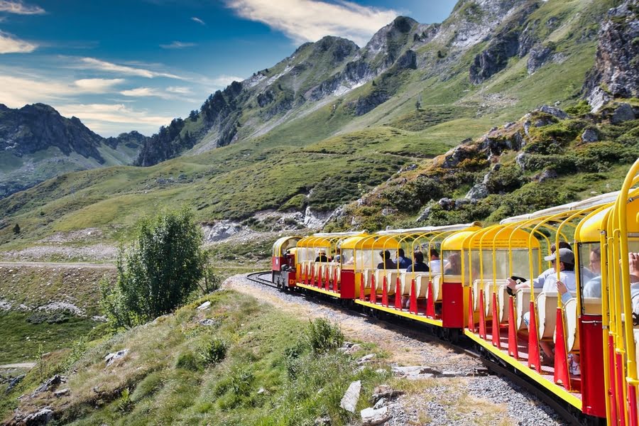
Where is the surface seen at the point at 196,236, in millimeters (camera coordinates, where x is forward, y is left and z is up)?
(43312, 10220, -1973)

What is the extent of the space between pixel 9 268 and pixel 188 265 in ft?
176

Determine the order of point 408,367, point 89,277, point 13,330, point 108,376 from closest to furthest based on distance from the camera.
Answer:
point 408,367
point 108,376
point 13,330
point 89,277

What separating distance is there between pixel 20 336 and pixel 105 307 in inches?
649

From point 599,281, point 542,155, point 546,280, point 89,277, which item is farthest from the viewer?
point 89,277

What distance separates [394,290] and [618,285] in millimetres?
12399

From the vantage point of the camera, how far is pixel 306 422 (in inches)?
378

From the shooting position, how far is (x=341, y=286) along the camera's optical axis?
2119 cm

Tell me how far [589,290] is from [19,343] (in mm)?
57079

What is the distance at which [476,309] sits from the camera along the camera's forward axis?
473 inches

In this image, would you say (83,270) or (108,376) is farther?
(83,270)

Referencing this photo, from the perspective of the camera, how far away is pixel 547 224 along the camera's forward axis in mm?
9594

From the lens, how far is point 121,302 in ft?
134

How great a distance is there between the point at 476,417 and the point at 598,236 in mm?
3346

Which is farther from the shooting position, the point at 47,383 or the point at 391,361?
the point at 47,383

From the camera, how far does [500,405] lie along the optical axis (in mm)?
8078

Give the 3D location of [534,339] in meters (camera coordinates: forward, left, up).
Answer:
(8.20, -3.37, -1.99)

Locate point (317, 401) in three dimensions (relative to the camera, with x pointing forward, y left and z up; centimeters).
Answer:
(1021, 5, -369)

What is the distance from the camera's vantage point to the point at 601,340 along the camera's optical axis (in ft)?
20.1

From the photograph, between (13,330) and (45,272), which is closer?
(13,330)

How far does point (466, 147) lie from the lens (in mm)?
56000

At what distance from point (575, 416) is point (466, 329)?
541cm

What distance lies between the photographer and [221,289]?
111 ft
